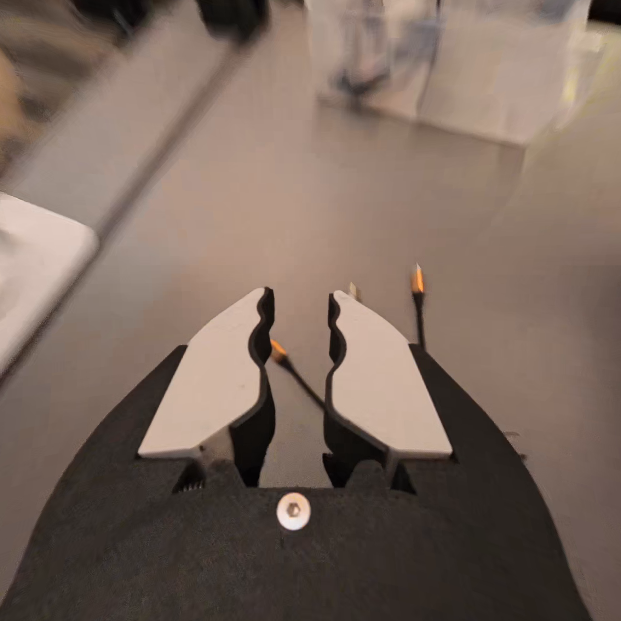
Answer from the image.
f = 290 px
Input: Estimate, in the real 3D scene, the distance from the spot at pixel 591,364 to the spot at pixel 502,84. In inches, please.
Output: 11.3
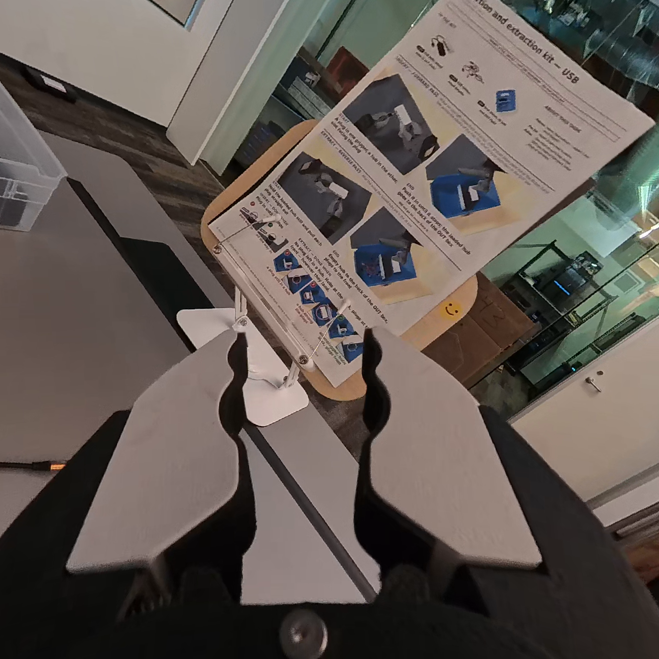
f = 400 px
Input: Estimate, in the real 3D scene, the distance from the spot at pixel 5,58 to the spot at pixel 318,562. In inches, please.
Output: 132.7
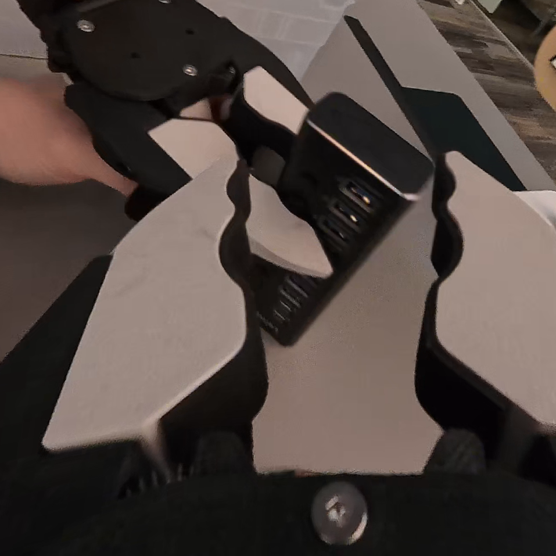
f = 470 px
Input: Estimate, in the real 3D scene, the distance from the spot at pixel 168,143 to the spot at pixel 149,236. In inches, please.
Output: 3.8
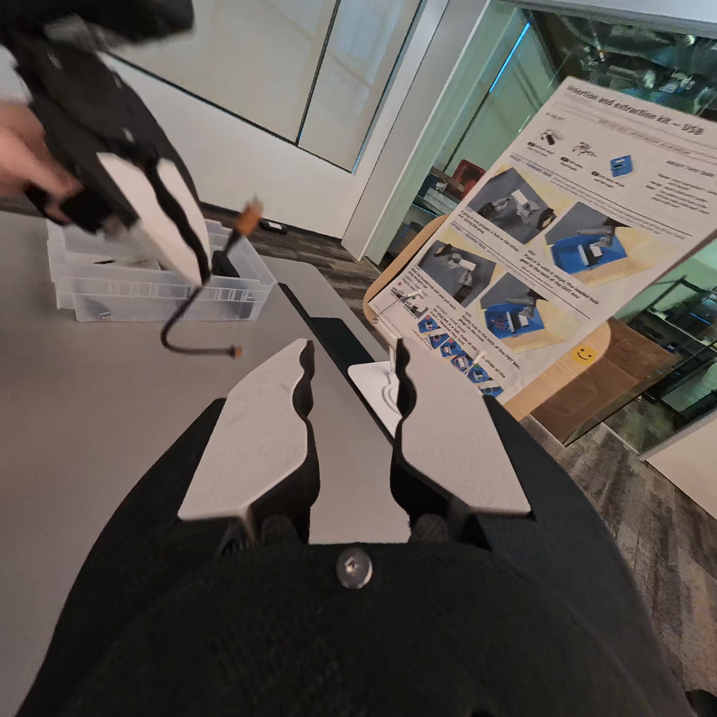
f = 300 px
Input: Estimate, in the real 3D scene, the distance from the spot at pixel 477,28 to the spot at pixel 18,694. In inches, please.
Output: 165.6
